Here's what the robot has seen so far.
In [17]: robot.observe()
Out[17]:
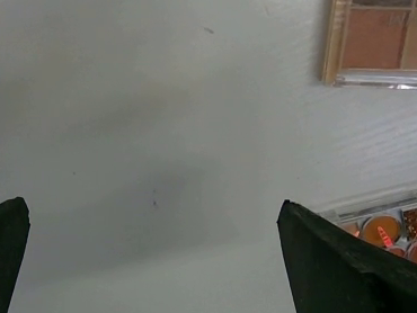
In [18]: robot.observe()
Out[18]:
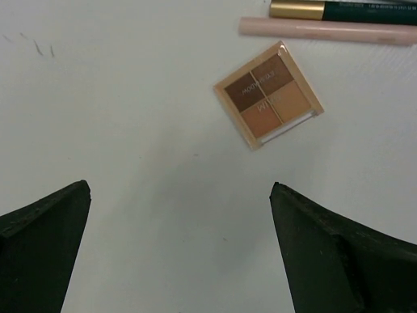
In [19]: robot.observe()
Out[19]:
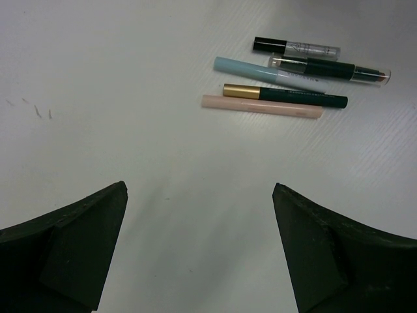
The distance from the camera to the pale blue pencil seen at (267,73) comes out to 27.3 centimeters.
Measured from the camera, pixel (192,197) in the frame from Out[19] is 30.2 centimeters away.
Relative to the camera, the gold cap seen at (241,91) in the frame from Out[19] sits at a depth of 27.7 centimeters.
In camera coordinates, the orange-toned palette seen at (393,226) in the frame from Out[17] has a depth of 23.7 centimeters.
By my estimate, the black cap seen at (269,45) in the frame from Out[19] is 27.0 centimeters from the camera.
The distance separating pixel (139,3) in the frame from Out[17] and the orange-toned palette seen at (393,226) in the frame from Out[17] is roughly 17.0 centimeters.
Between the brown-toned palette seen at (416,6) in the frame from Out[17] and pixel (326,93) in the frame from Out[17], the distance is 5.1 centimeters.
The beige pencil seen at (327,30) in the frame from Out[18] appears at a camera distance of 24.0 centimeters.
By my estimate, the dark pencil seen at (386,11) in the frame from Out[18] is 22.6 centimeters from the camera.
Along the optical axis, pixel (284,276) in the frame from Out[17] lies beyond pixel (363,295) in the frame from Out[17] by 16.5 centimeters.
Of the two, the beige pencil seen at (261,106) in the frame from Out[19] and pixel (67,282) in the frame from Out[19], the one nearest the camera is pixel (67,282) in the frame from Out[19].
